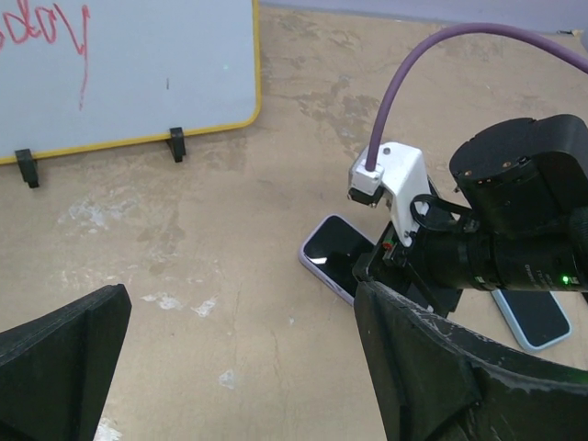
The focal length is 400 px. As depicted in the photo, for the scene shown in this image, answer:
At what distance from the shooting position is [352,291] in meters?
0.420

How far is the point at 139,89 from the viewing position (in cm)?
38.7

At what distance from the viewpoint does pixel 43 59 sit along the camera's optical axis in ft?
1.112

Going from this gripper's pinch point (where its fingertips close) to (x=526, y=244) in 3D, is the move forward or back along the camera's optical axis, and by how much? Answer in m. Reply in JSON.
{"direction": "forward", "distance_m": 0.116}

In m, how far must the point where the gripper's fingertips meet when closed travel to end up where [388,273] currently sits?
0.204

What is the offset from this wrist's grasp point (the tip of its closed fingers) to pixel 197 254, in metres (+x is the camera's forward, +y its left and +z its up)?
(0.253, 0.081, -0.009)

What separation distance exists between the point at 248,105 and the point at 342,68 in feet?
0.677

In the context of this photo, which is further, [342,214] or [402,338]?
[342,214]

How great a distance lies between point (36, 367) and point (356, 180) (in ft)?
0.856

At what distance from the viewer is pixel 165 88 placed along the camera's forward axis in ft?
1.306

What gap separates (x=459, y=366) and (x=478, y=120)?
62.1 cm

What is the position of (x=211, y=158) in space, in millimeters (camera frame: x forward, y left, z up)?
(455, 96, 72)

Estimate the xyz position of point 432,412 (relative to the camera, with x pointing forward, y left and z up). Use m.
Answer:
(0.090, -0.031, -0.043)

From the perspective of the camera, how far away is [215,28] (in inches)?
15.52

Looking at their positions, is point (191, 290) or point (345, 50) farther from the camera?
point (345, 50)

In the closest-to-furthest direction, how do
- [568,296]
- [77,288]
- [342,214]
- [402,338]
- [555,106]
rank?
[402,338]
[77,288]
[342,214]
[568,296]
[555,106]

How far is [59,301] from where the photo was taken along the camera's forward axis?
343mm

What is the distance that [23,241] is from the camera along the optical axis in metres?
0.355

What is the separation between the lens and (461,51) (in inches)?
27.08

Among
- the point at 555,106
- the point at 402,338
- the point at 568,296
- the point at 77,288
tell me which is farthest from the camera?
the point at 555,106

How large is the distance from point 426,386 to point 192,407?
302 millimetres

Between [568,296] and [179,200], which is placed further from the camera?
[568,296]

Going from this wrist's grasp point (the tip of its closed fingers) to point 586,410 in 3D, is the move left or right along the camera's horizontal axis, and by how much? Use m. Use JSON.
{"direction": "right", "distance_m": 0.054}

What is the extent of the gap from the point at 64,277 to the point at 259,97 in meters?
0.277

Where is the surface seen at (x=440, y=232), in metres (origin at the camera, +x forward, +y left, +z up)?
(0.314, -0.113, -0.010)

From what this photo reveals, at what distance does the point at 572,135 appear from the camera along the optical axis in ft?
0.735

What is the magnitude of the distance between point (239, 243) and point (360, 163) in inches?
6.57
